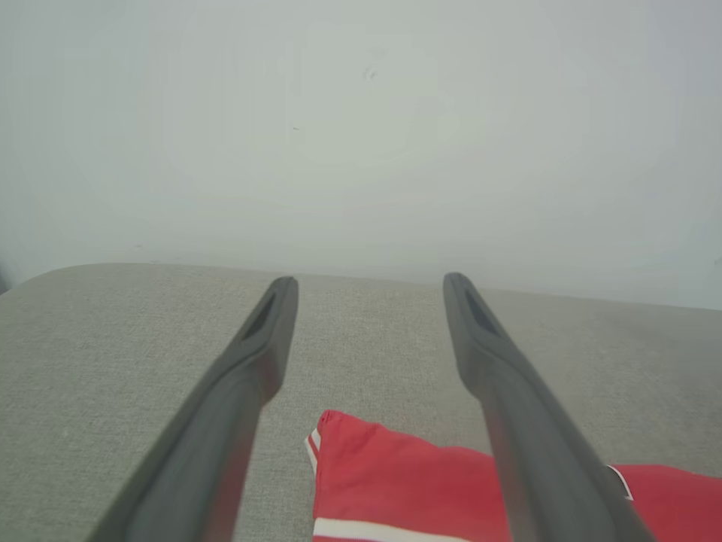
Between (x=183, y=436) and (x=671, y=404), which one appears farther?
(x=671, y=404)

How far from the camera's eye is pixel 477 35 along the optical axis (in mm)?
509

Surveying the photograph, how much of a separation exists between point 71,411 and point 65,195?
0.53 meters

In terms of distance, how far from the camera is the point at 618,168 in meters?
0.60

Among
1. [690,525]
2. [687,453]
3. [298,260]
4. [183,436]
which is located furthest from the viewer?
[298,260]

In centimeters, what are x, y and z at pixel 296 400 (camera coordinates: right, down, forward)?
(-5.2, 10.4, 30.4)

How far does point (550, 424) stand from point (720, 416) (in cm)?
41.1

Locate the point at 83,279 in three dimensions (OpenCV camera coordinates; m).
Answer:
(-0.334, 0.010, 0.461)

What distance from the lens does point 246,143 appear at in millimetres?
593

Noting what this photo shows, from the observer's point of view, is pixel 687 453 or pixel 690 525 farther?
pixel 687 453

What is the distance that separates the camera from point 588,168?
1.959 ft

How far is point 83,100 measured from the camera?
57.1 centimetres

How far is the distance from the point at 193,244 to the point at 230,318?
344 millimetres

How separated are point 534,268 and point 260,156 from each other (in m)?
0.54

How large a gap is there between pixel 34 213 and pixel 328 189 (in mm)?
530

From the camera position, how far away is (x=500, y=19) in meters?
0.50

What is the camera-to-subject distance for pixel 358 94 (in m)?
0.55

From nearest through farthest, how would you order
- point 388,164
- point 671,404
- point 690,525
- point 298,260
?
point 690,525
point 671,404
point 388,164
point 298,260

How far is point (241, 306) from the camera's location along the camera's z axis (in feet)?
1.38

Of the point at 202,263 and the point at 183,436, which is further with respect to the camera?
the point at 202,263

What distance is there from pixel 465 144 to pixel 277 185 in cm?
31.7

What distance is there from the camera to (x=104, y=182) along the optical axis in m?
0.64

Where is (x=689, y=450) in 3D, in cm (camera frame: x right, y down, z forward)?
(27.1, 14.9, 27.9)
